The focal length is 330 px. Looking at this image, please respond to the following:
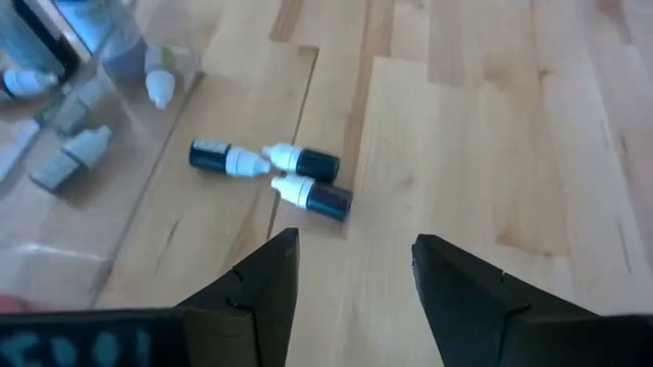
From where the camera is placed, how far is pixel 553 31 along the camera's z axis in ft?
0.934

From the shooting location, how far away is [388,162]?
217mm

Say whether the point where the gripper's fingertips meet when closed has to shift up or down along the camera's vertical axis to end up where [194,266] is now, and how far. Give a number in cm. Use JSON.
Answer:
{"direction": "down", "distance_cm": 2.5}

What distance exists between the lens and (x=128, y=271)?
17.8cm

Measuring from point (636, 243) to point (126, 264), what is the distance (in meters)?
0.297

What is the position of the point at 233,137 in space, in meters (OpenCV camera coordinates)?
(-0.064, -0.033, 0.221)

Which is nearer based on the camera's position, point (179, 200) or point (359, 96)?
point (179, 200)

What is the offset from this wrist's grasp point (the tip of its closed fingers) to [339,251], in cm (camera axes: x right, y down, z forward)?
(-0.4, 1.8, 7.9)

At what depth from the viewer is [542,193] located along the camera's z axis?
210mm

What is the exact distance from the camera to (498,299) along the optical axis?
0.064m

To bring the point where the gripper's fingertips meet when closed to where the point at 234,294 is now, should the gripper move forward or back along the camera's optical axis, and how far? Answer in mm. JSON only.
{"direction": "back", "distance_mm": 47}

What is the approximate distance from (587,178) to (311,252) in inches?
7.40

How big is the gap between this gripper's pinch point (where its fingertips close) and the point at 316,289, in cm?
7.9

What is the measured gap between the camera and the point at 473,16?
290 millimetres

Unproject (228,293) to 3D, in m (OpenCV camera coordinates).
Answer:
(-0.019, 0.020, 0.063)

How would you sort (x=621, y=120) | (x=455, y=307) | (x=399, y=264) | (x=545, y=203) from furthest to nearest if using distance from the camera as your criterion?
(x=621, y=120) → (x=545, y=203) → (x=399, y=264) → (x=455, y=307)

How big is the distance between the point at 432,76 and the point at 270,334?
0.774 ft

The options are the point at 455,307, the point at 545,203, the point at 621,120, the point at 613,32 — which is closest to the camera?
the point at 455,307

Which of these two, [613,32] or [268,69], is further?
[613,32]

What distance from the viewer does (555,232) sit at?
0.198 m

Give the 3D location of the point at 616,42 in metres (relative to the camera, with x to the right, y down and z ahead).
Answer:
(0.247, -0.124, 0.281)

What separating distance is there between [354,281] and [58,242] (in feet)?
0.550

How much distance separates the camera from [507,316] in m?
0.061

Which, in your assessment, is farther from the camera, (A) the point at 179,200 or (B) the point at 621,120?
(B) the point at 621,120

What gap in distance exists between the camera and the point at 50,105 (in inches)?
8.85

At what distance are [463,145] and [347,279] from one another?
122 millimetres

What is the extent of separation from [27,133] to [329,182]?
0.667ft
